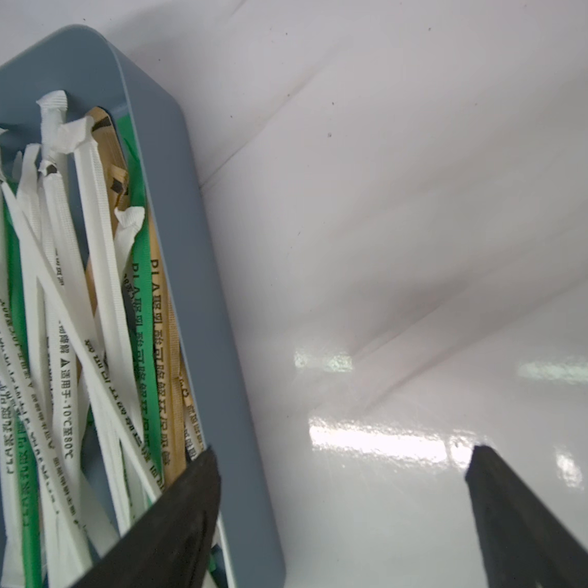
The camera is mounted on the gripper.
Must the jaws be moved left so they line up with the storage box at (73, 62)? Return a boolean.
=> true
Ignoring left-right and up-down, how far ahead of the fingers along the tool axis is the storage box, in inches?
=> approx. 4.3 inches
